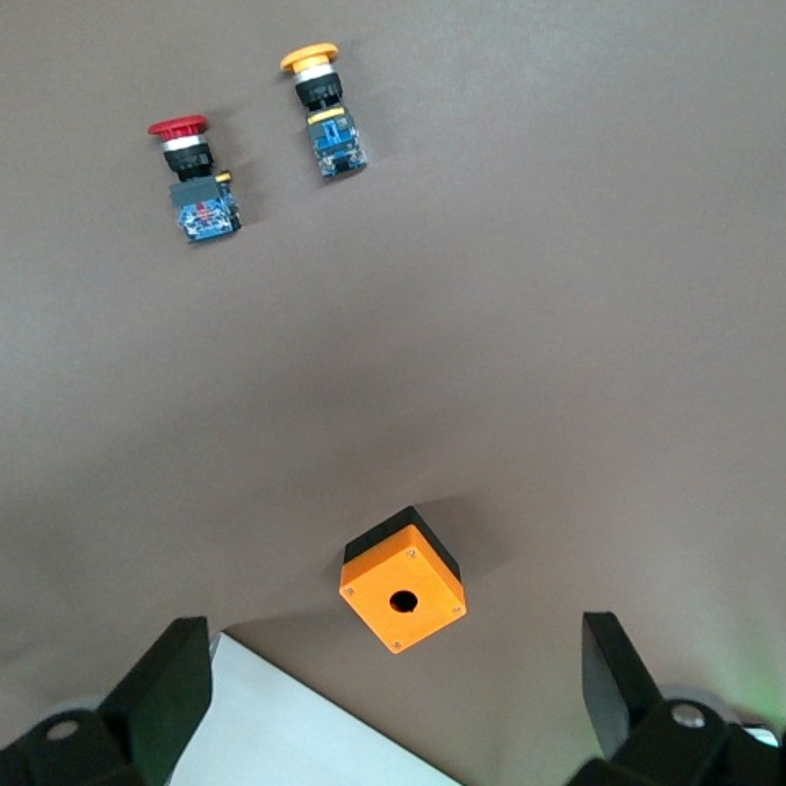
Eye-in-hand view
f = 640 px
**Give the lateral move that would center the gripper on the red-capped button at 180,126. Give it in centimeters. Tell me briefly.**
From here, 15.2 cm to the left.

**Quick sanity check: is the orange box at 398,580 closer than 70 cm to the end effector tips? Reply YES or NO.**
YES

**Along the line the hand is pointing, how far ahead of the fingertips does the red-capped button at 180,126 lie in centimeters? Answer in a sentence.**
It's 26.7 cm.

**The red-capped button at 180,126 - up or down from the tool axis in the wrist image? Tell me briefly.**
Up.

